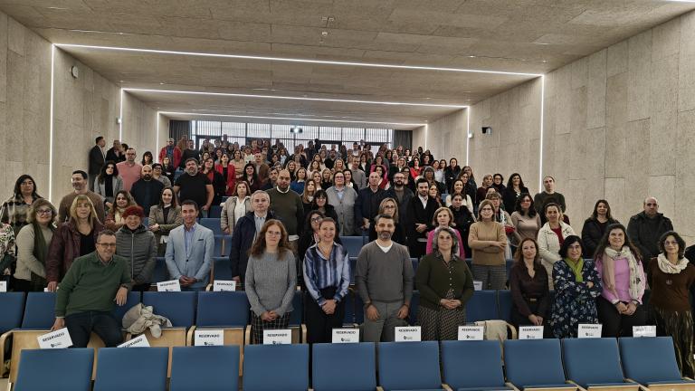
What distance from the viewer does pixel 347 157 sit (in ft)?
38.5

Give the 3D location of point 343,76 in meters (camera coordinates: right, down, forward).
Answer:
(-0.08, -2.46, 10.12)

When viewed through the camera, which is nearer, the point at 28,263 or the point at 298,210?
the point at 28,263

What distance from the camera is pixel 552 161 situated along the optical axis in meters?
9.40

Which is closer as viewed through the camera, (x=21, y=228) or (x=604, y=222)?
(x=21, y=228)

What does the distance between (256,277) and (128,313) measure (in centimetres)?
110

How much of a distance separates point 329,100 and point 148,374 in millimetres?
10948

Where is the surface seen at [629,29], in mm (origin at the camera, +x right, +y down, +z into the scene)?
(3935, -2318, 6832)

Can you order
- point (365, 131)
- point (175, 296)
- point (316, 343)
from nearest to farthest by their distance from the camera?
point (316, 343) → point (175, 296) → point (365, 131)

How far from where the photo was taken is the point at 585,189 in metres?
8.24

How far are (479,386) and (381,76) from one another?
7.69m

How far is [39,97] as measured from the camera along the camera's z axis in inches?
308

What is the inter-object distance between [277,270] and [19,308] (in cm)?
218

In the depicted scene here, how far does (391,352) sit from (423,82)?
8.19 m

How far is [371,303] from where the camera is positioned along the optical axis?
149 inches

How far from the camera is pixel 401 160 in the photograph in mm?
9008

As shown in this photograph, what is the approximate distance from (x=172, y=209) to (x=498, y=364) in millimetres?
3510

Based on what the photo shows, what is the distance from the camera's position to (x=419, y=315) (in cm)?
393

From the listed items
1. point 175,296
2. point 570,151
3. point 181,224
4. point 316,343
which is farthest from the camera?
point 570,151

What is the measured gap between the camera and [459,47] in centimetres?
786

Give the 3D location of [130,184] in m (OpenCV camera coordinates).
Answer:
(-3.34, -0.17, 7.53)

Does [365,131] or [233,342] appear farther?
[365,131]

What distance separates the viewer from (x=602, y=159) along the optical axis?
7.84 meters
